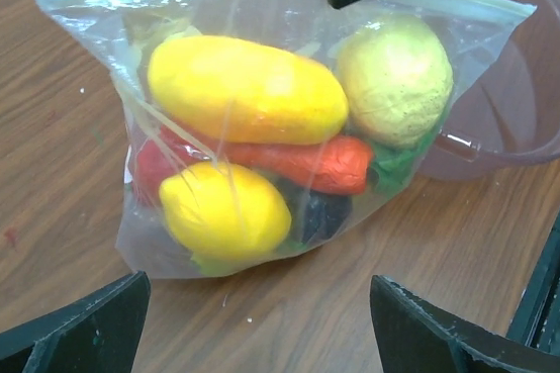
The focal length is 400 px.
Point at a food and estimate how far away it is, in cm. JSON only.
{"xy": [393, 68], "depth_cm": 22.4}
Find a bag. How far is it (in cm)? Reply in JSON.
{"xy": [284, 111], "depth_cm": 20.6}
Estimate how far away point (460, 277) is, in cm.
37.9
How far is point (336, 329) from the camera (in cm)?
34.2
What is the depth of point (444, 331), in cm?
9.2
